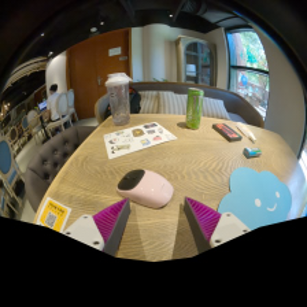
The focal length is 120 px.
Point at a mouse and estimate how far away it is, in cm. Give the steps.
Location: (146, 186)
Opposite edges: (139, 203), (152, 171)
Span in pixels = √((152 - 139)² + (203 - 171)²) = 35 px
True span ≈ 6.2 cm
Distance = focal length · true span / span in pixels = 120 · 6.2 / 35 = 21.3 cm
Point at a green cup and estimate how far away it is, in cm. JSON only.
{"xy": [193, 107], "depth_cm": 38.2}
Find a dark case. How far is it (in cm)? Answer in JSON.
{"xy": [226, 132], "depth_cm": 38.4}
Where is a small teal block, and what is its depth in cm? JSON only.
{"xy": [253, 152], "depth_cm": 27.7}
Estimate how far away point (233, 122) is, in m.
0.506
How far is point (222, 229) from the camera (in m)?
0.069
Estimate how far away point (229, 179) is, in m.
0.229
